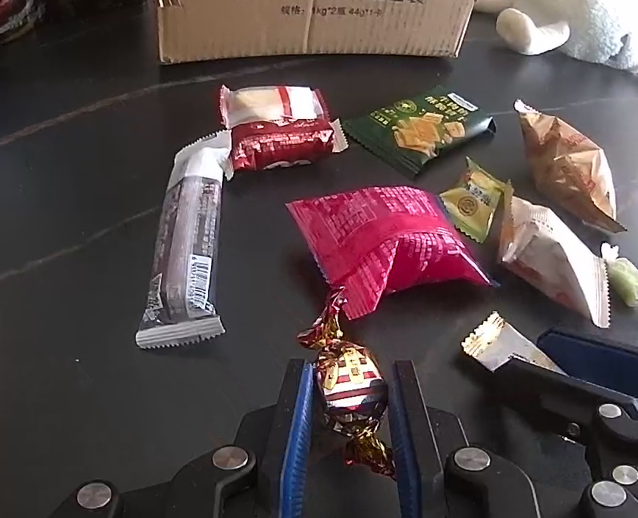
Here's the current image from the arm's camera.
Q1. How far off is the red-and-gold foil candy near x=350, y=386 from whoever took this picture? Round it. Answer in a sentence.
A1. Relative to the camera, the red-and-gold foil candy near x=350, y=386 sits at a depth of 12 centimetres.

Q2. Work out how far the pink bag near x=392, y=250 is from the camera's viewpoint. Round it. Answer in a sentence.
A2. The z-distance from the camera to the pink bag near x=392, y=250 is 16 centimetres.

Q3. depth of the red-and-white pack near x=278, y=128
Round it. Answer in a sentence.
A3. In this image, the depth of the red-and-white pack near x=278, y=128 is roughly 21 centimetres.

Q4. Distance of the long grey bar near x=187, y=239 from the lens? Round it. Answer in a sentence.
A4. From the viewpoint of this photo, the long grey bar near x=187, y=239 is 17 centimetres away.

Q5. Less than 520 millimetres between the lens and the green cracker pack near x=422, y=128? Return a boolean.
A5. True

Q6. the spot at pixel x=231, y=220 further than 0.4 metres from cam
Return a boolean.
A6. False

